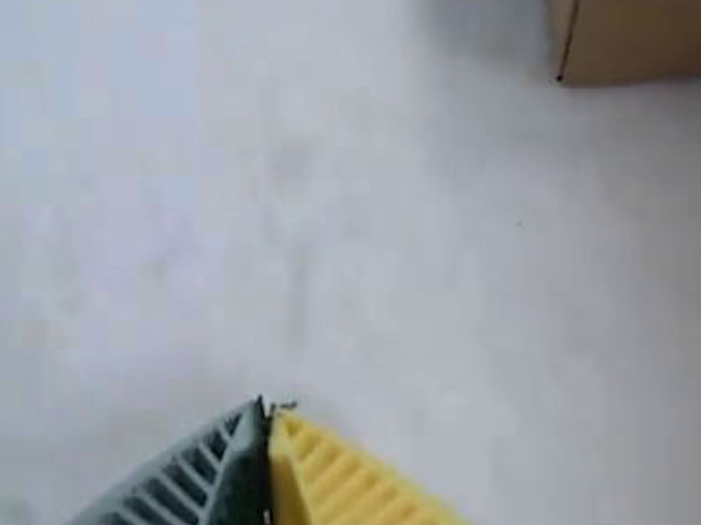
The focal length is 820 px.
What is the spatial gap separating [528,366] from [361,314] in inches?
1.42

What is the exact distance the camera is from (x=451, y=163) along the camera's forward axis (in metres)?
0.188

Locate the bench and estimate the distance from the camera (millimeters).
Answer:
(96, 100), 205 millimeters

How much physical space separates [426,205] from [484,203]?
13 mm

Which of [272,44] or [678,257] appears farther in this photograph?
[272,44]

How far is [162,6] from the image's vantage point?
0.706ft

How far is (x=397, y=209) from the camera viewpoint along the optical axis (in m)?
0.185

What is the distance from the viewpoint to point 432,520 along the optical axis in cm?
10.0

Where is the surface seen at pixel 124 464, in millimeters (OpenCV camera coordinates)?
(-47, 42, 168)

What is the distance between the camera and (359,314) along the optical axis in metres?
0.176

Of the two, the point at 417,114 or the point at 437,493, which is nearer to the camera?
the point at 437,493

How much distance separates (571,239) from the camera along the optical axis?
17.8 centimetres

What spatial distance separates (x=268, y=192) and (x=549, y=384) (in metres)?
0.076

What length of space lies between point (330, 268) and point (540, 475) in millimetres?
61

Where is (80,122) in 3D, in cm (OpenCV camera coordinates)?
(-6.8, -3.5, 20.3)

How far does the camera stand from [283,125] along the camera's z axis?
0.197m

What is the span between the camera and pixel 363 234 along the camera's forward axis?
0.602ft
